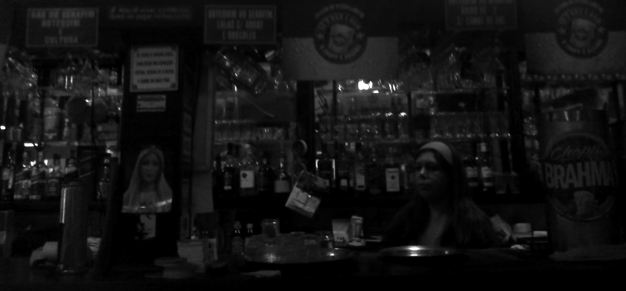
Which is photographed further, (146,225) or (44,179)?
(44,179)

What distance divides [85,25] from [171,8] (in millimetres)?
356

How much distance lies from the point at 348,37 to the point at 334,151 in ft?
5.81

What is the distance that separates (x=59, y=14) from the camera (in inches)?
73.4

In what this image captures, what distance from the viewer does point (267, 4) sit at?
1908 millimetres

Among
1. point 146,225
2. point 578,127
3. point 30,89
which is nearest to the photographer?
point 578,127

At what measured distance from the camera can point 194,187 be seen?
2.00m

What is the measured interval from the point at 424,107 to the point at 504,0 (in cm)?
179

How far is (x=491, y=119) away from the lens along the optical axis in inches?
139

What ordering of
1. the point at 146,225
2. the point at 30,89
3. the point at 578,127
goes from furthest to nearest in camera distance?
the point at 30,89, the point at 146,225, the point at 578,127

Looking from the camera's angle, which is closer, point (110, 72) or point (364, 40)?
point (364, 40)

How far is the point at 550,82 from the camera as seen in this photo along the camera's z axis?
146 inches

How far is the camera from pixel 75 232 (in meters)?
1.30

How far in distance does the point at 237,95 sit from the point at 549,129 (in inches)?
111

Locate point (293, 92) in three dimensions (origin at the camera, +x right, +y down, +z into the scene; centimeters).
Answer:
(-15, -40, 365)

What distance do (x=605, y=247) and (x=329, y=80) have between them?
108 cm

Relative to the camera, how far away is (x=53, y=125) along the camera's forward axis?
369 centimetres

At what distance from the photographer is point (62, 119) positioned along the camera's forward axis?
12.2 ft

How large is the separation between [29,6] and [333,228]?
7.32 ft

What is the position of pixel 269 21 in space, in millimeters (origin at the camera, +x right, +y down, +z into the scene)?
(-169, -486, 1901)

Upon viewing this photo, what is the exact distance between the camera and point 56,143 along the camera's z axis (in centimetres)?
369

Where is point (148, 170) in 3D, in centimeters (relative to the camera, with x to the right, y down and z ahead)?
(-59, 9, 175)

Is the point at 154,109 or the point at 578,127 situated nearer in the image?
the point at 578,127
